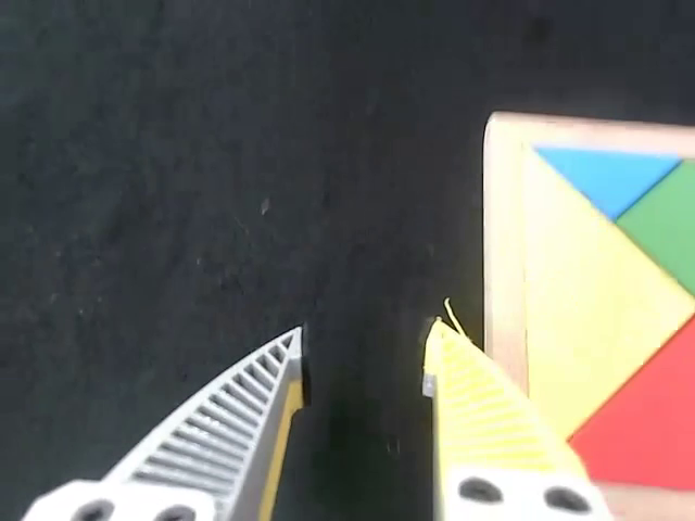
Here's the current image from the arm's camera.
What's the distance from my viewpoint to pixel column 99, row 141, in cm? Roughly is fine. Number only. 18
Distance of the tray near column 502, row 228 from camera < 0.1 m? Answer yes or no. no
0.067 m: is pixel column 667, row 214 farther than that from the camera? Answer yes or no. yes
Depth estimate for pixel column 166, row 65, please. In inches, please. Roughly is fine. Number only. 7
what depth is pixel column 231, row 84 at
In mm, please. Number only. 182
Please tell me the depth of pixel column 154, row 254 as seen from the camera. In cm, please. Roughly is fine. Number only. 17
